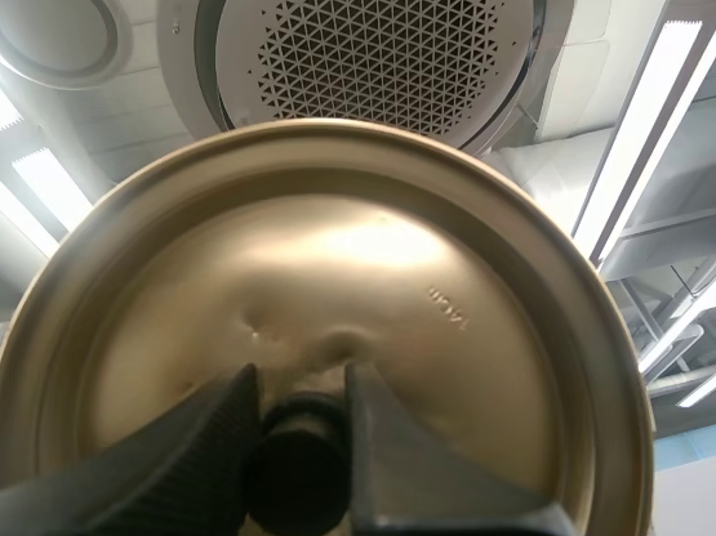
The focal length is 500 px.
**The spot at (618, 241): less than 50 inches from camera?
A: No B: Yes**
A

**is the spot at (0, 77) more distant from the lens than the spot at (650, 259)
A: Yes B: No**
B

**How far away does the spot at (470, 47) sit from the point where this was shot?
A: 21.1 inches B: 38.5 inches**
B

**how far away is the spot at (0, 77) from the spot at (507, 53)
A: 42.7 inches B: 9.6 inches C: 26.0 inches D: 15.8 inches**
A

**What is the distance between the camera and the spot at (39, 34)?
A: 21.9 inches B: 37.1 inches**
B

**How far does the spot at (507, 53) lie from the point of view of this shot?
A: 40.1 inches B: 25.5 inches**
A

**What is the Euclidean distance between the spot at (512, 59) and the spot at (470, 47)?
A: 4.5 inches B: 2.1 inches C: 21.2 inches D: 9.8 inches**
A

